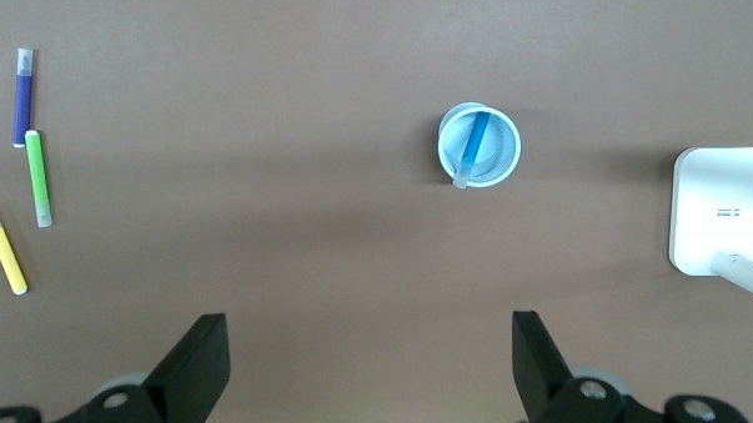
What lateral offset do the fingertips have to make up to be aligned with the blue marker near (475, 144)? 103 millimetres right
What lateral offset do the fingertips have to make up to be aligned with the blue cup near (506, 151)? 135 millimetres right
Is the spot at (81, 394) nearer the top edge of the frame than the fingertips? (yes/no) no
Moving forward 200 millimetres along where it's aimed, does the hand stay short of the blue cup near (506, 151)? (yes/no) yes
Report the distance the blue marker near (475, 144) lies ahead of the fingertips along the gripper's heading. about 427 millimetres
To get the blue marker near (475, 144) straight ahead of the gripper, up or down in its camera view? up
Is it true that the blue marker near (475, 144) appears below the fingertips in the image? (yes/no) no
